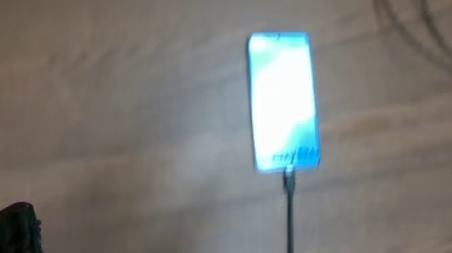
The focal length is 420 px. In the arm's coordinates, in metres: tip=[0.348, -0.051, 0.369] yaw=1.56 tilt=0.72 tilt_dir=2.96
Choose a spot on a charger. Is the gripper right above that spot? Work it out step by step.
Charger: at (290, 233)
Where the gripper would land: (186, 192)
Gap right in the picture ≈ 0.115 m
Gap up in the picture ≈ -0.042 m
Picture right, in the arm's axes = (cos(yaw), sin(yaw)) = (cos(1.56), sin(1.56)) = (0.011, 1.000)
Picture up, in the arm's axes = (-sin(yaw), cos(yaw)) = (-1.000, 0.011)
Move = gap right × picture right + gap up × picture up = 0.115 × (0.011, 1.000) + (-0.042) × (-1.000, 0.011) = (0.043, 0.115) m
New position = tip + move = (0.348, -0.051) + (0.043, 0.115) = (0.391, 0.064) m
Distance to move = √(0.043² + 0.115²) = 0.123 m
Lined up (within 0.02 m)? 0.123 ≥ 0.02, so no
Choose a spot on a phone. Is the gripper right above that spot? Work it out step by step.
Phone: at (284, 101)
Where the gripper would land: (186, 192)
Gap right in the picture ≈ 0.109 m
Gap up in the picture ≈ 0.104 m
Picture right, in the arm's axes = (cos(yaw), sin(yaw)) = (cos(1.56), sin(1.56)) = (0.011, 1.000)
Picture up, in the arm's axes = (-sin(yaw), cos(yaw)) = (-1.000, 0.011)
Move = gap right × picture right + gap up × picture up = 0.109 × (0.011, 1.000) + 0.104 × (-1.000, 0.011) = (-0.103, 0.110) m
New position = tip + move = (0.348, -0.051) + (-0.103, 0.110) = (0.245, 0.059) m
Distance to move = √((-0.103)² + 0.110²) = 0.151 m
Lined up (within 0.02 m)? 0.151 ≥ 0.02, so no
